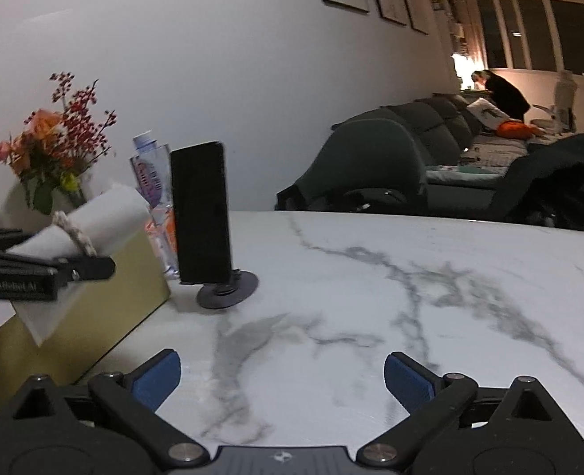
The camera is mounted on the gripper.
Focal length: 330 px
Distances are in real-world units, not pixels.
Distance, point (155, 302) to point (382, 213)?
Just about 0.926m.
how far apart point (323, 179) and point (302, 195)
Approximately 0.105m.
Looking at this photo, would you say point (155, 302) is nearer to the camera than point (412, 372)? (yes/no)
No.
Need depth of point (382, 213) from the camera.
That's 1.171m.
Using depth, how far is point (412, 372) from point (132, 333)?
Roughly 0.387m.
Give the range difference of point (281, 227) relative to point (132, 333).
Point (281, 227) sits 0.211m further back.
Give me the depth of point (323, 179).
That's 1.252m.
